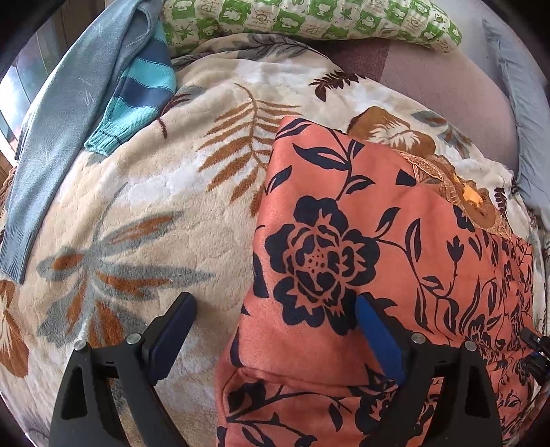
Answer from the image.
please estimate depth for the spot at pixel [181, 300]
approx. 0.100 meters
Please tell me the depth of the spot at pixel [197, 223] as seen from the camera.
approx. 0.134 meters
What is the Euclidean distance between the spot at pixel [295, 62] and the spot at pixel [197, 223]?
approx. 0.276 meters
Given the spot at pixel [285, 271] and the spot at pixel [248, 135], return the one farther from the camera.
the spot at pixel [248, 135]
